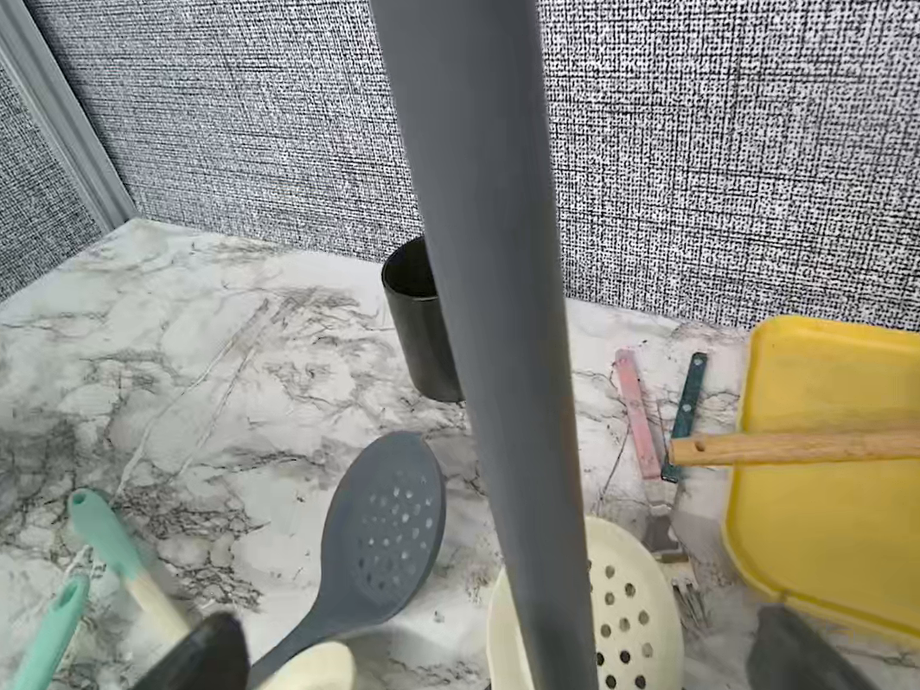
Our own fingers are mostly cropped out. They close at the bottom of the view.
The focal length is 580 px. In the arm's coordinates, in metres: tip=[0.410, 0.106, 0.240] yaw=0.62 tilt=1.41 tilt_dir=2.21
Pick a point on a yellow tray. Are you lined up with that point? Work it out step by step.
Yellow tray: at (887, 546)
Going straight down, the gripper lands: below the image
Error right in the image ~ 0.188 m
Error up in the image ~ 0.146 m
Image right, in the arm's axes = (cos(yaw), sin(yaw)) = (cos(0.62), sin(0.62)) = (0.814, 0.581)
Image up, in the arm's axes = (-sin(yaw), cos(yaw)) = (-0.581, 0.814)
Move = error right * image right + error up * image up = 0.188 * (0.814, 0.581) + 0.146 * (-0.581, 0.814) = (0.068, 0.228) m
Target = tip + move = (0.410, 0.106) + (0.068, 0.228) = (0.478, 0.334) m
Distance to move = sqrt(0.068**2 + 0.228**2) = 0.238 m
Lined up (within 0.02 m)? 0.238 >= 0.02, so no
